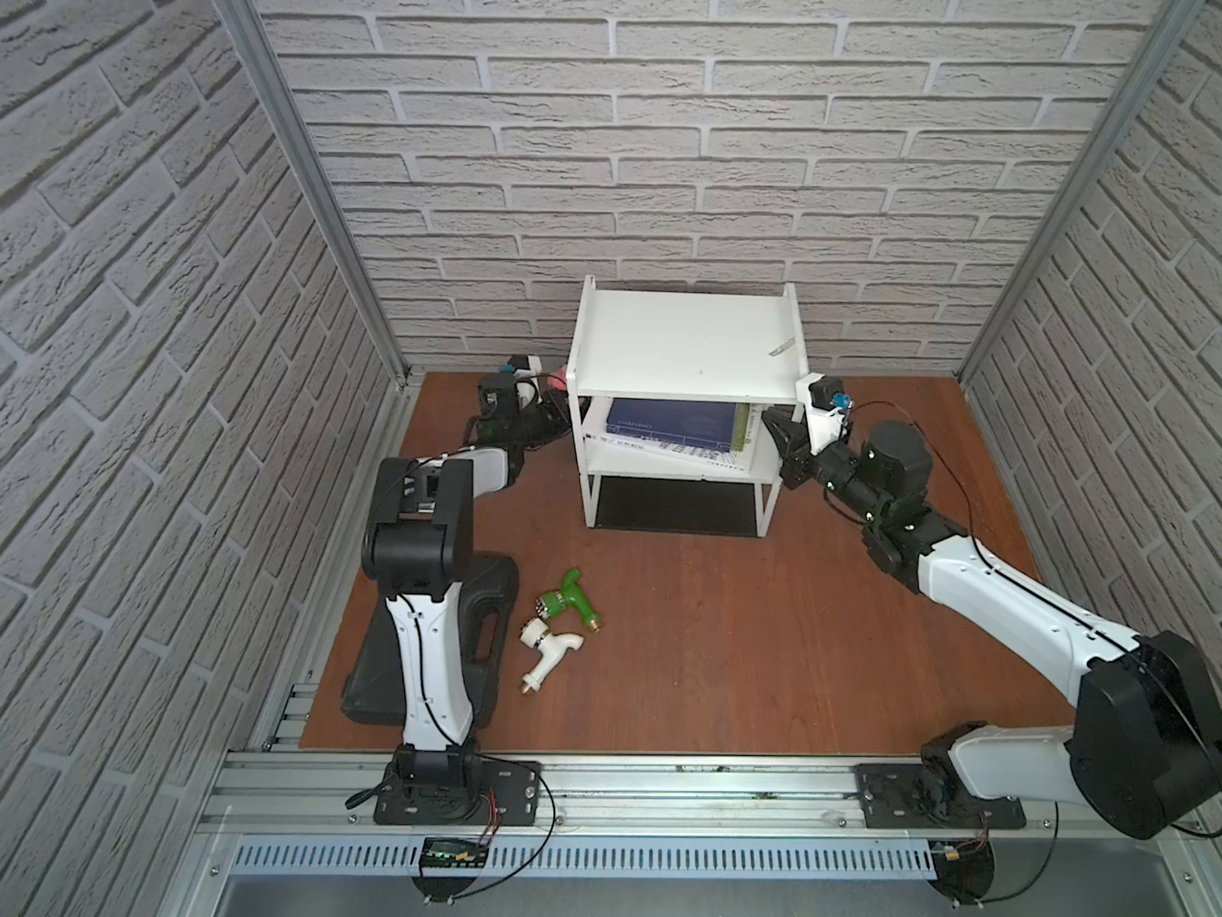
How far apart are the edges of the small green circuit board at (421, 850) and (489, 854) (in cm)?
8.5
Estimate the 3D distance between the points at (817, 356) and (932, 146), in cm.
44.2
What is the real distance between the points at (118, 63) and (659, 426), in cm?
70.9
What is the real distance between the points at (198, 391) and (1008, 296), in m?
1.267
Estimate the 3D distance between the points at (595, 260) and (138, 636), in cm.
81.0
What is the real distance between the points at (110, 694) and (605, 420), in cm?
62.8
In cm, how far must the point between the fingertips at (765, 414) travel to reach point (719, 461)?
10.6
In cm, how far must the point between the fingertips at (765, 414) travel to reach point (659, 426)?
16.0
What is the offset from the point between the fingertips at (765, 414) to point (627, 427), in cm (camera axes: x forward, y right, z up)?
7.5, -18.9, -1.7
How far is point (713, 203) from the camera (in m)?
0.982
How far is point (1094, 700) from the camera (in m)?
0.429
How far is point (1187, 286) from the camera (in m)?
0.750
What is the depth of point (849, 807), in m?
0.753
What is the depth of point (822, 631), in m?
0.893
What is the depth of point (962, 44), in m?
0.802
